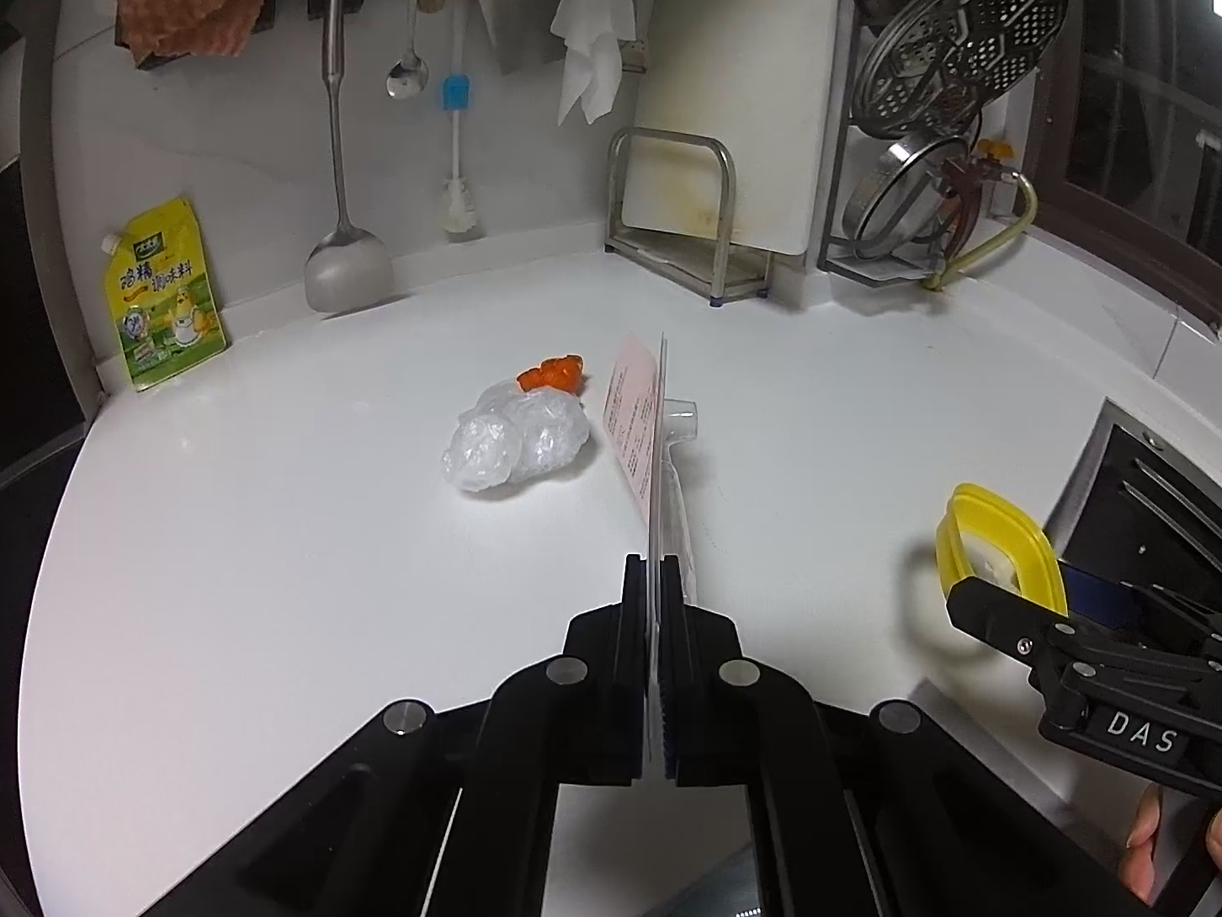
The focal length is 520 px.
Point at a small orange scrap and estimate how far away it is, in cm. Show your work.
Location: (568, 368)
Edges: (519, 375), (582, 375)
Apparent size = 582 - 519 = 63 px
True size ≈ 4.3 cm
Distance = focal length · true size / apparent size = 520 · 4.3 / 63 = 35.5 cm
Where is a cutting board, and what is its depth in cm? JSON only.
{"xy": [746, 11], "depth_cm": 37.7}
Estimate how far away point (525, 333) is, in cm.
44.1
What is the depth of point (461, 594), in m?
0.224
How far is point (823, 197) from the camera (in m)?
0.469
